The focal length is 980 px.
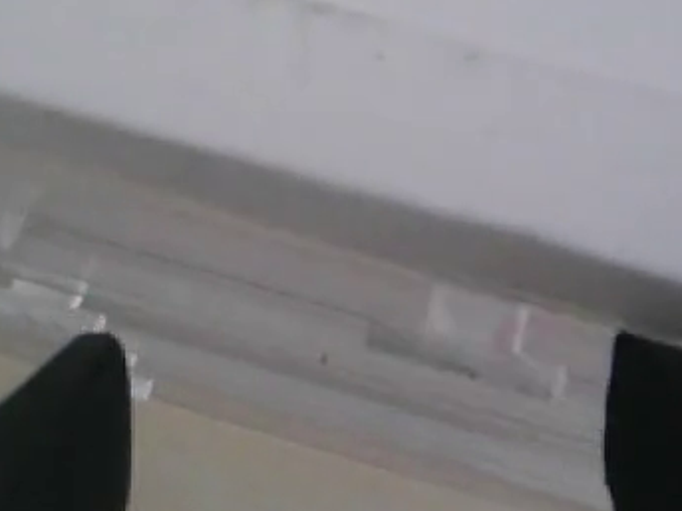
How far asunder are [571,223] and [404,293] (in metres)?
0.06

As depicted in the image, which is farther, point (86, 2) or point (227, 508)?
point (227, 508)

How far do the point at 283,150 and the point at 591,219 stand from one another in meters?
0.03

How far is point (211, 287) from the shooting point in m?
0.19

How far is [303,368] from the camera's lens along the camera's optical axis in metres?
0.24

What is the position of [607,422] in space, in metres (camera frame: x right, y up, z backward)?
(0.032, -0.020, -0.121)

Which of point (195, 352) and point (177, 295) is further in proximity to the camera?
point (195, 352)

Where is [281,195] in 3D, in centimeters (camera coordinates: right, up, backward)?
(-0.6, 0.6, -10.1)

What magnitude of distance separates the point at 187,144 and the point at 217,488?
0.787 ft

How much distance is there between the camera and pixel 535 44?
101 millimetres

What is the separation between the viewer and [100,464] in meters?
0.11

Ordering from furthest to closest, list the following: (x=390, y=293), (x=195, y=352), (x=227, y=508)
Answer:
(x=227, y=508) > (x=195, y=352) > (x=390, y=293)

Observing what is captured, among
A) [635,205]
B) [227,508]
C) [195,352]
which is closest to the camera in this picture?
[635,205]

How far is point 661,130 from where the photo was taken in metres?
0.10

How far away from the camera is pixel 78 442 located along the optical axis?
0.10 m

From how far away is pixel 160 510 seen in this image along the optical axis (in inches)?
12.59

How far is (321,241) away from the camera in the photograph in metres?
0.11

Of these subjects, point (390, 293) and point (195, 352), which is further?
point (195, 352)

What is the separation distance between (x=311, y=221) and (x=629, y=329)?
36 millimetres

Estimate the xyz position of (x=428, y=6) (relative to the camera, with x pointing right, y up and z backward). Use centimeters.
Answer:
(0.9, 2.6, -10.2)

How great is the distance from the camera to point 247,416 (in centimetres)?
32.7

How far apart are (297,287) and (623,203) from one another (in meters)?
0.08
